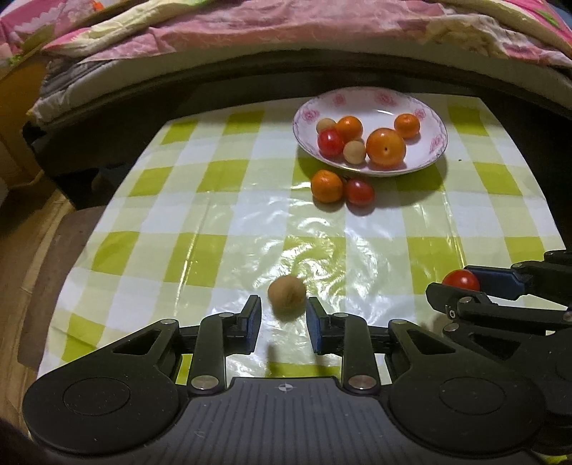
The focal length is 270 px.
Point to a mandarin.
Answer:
(326, 186)

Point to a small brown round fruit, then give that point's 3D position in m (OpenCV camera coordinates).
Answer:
[286, 295], at (0.001, 0.039, 0.190)

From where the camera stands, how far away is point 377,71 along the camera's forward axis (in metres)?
0.315

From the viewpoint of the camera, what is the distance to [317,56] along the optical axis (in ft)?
1.055

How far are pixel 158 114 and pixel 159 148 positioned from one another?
110mm

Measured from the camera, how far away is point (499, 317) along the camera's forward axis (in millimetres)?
85

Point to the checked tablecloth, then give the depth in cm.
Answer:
(178, 214), 28.6 cm

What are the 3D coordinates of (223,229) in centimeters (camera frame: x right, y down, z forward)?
(-6.2, -1.2, 26.4)

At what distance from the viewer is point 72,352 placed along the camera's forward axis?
197 millimetres

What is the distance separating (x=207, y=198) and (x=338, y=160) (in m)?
0.152

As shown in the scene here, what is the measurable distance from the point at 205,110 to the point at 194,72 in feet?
0.240

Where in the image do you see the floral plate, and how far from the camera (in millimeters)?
[434,142], 260 millimeters

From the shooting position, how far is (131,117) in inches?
17.01

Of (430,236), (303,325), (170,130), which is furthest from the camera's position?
(170,130)

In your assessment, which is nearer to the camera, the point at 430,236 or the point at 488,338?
the point at 488,338

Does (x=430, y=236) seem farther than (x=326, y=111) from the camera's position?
No

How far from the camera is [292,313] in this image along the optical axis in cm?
20.7

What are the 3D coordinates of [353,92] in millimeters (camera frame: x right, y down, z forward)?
(96, -210, 328)

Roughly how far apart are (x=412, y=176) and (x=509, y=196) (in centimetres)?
12.9

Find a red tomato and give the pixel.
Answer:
[359,192]

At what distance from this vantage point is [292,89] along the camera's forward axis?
364mm

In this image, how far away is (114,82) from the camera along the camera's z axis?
1.231ft
